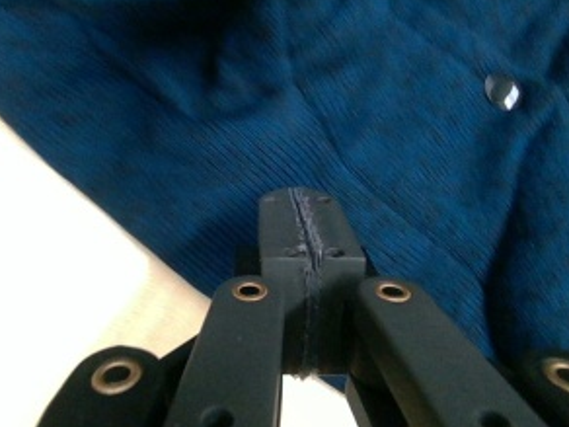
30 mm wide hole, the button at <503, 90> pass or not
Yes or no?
Yes

